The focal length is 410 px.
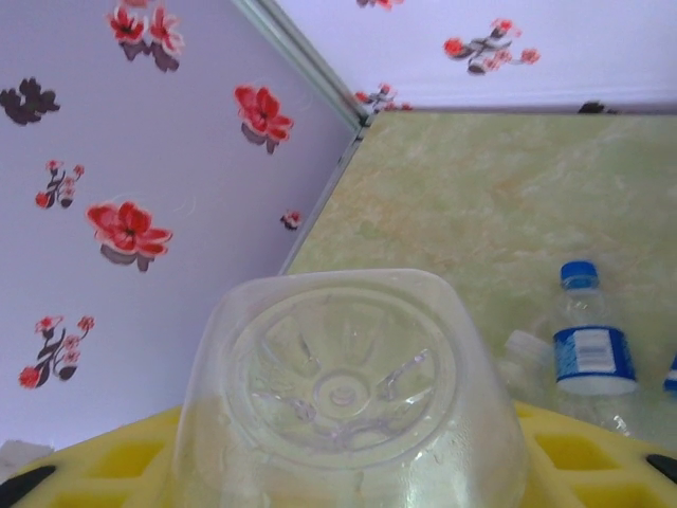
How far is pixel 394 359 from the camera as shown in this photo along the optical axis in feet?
0.25

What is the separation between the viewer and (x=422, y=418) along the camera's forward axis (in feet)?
0.23

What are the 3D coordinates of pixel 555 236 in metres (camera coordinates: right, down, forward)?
(0.228, -0.019, 0.436)

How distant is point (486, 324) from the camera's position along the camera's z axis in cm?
44.1

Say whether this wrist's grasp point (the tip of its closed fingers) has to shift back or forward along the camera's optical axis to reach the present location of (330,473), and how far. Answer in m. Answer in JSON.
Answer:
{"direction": "back", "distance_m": 0.030}

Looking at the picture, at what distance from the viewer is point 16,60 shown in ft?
1.52

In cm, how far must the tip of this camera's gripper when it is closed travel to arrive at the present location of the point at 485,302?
39.3

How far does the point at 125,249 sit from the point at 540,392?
1.810 feet

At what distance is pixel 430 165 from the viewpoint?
592mm

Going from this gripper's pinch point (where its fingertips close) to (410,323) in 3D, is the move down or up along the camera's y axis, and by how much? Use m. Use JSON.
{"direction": "up", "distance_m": 0.023}

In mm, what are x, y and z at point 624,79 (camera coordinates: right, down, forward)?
(297, -183, 428)

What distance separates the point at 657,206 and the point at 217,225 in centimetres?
57.5

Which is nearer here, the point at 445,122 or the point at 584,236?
the point at 584,236

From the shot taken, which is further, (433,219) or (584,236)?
(433,219)

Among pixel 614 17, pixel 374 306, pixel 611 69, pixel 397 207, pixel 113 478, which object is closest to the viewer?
pixel 113 478

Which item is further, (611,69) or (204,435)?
(611,69)

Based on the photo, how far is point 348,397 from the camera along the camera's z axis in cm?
7.4

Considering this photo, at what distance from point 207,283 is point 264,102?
31.0 cm

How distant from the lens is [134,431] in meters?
0.07

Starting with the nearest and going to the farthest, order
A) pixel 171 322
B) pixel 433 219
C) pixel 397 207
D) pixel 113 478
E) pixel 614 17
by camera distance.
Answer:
pixel 113 478
pixel 614 17
pixel 433 219
pixel 397 207
pixel 171 322

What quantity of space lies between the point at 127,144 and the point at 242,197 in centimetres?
18.8

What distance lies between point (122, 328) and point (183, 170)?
25.2 cm

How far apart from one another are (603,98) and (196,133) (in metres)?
0.53

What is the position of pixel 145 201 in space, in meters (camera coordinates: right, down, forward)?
(-0.281, -0.076, 0.588)

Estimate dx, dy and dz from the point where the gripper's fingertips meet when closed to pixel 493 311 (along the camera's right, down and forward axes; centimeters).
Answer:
(16.2, 2.5, 35.0)

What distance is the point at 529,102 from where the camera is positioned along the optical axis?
0.53 meters

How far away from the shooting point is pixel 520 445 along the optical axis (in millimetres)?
68
